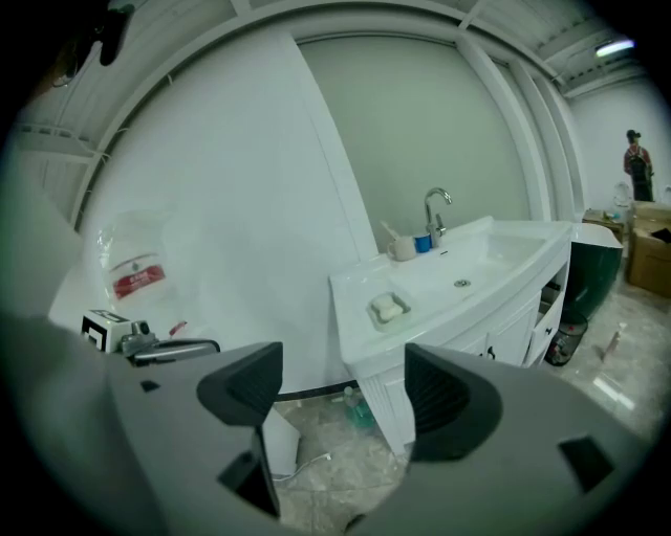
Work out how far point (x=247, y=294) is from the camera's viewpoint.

Estimated at 73.1 centimeters.

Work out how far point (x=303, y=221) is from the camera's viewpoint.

Estimated at 67.9 centimeters.

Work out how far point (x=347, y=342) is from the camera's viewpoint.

Estimated at 28.0 centimeters.

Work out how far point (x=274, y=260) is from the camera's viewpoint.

Estimated at 70.5 centimeters.

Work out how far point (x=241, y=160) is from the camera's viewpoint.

Estimated at 60.7 centimeters.

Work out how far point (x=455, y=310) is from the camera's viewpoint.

Estimated at 25.0 centimeters.

